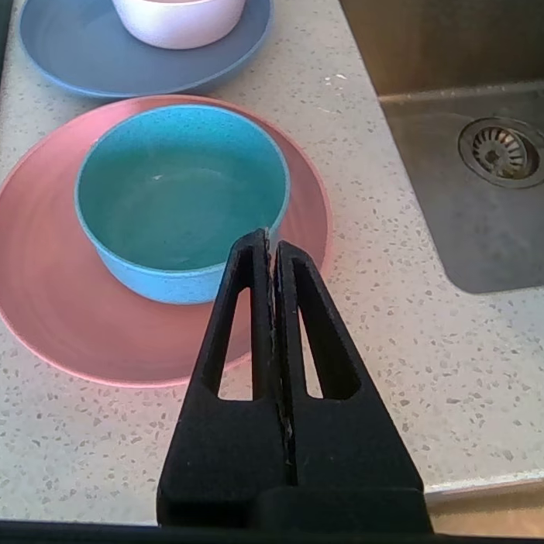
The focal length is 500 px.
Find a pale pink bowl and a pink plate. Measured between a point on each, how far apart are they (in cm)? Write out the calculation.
Pale pink bowl: at (177, 13), depth ≈ 35.5 cm
Pink plate: at (61, 296), depth ≈ 28.5 cm
Difference in the image plane ≈ 20.6 cm
Depth difference = 35.5 - 28.5 = 7.0 cm
Total distance = sqrt(difference in the image plane^2 + depth difference^2) = sqrt(20.6^2 + 7.0^2) = 21.8 cm
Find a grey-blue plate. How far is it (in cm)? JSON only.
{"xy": [84, 51], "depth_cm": 38.0}
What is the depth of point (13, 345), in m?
0.285
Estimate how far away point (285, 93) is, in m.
0.373
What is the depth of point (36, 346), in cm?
25.4
